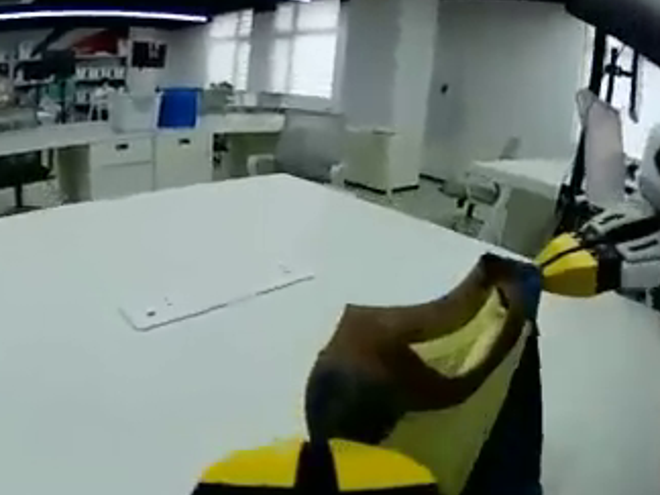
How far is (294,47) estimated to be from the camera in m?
5.79

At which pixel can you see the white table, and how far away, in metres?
(7, 394), 0.331 metres

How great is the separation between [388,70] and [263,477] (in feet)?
15.08

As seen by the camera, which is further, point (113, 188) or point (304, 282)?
point (113, 188)

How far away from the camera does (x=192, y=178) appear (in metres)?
2.53

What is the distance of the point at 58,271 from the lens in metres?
0.59

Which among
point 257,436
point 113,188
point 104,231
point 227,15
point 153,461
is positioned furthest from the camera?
point 227,15

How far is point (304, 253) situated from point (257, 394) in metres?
0.39

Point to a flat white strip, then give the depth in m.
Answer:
(216,296), 0.585 m

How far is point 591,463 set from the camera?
0.33 metres

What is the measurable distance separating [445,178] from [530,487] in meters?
5.35

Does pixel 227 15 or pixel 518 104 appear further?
pixel 227 15

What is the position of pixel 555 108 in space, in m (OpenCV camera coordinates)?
(2.629, -1.622, 4.350)

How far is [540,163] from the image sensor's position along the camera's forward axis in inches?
119.76

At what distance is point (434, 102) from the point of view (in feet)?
17.27

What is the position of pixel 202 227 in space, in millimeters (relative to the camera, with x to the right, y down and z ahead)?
(-259, -43, 853)

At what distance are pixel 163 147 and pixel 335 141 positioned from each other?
1.11m

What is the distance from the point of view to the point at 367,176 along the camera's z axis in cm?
432.2

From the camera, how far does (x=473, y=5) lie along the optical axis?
467.9cm
